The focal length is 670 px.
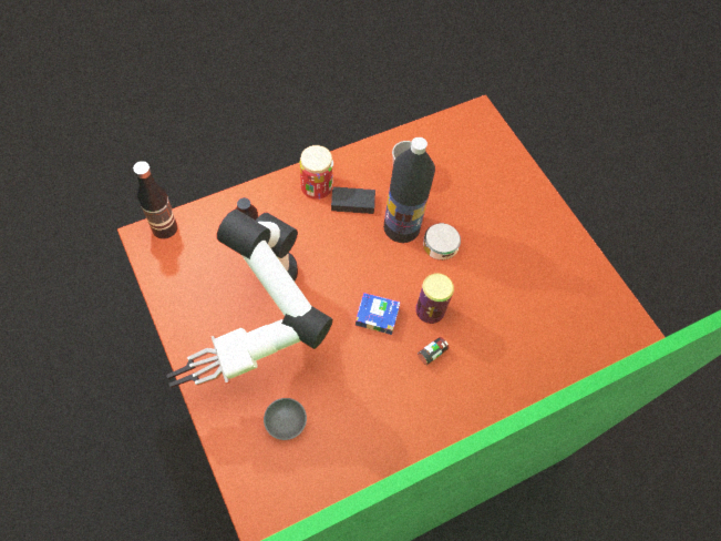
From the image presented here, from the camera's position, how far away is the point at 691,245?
264.3 cm

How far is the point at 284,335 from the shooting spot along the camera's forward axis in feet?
4.078

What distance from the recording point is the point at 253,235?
119.9cm

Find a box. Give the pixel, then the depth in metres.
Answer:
[377, 314], 1.454 metres

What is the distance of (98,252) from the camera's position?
248.3cm

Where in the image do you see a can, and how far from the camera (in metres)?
(434, 298), 1.374 metres

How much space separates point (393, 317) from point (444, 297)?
0.135 m

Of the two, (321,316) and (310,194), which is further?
(310,194)

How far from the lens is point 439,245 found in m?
1.535

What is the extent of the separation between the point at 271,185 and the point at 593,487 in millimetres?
1447

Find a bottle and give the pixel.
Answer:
(409, 192)

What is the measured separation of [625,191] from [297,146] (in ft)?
4.446

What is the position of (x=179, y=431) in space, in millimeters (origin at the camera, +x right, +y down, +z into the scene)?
(-597, 533, 2185)

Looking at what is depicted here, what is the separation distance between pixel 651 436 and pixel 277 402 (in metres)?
1.504

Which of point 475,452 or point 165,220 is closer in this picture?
point 475,452

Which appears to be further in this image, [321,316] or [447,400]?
[447,400]

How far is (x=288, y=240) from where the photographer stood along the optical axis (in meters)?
1.351

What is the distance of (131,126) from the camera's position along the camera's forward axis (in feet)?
9.076

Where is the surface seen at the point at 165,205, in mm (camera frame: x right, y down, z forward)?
(-424, -141, 1452)

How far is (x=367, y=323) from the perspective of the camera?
1.442 metres
